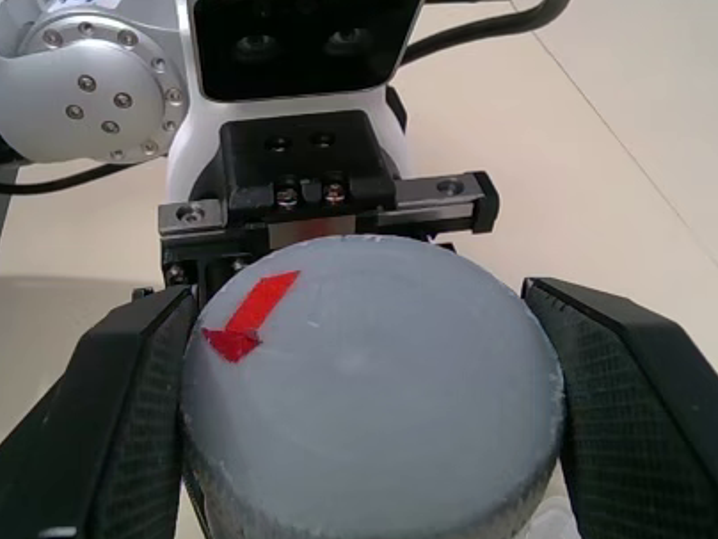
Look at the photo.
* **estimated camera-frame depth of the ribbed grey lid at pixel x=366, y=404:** 8 cm
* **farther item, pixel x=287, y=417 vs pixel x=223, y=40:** pixel x=223, y=40
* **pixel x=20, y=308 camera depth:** 33 cm
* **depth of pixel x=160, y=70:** 21 cm
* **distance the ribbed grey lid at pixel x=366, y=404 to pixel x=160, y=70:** 16 cm
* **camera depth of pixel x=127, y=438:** 7 cm
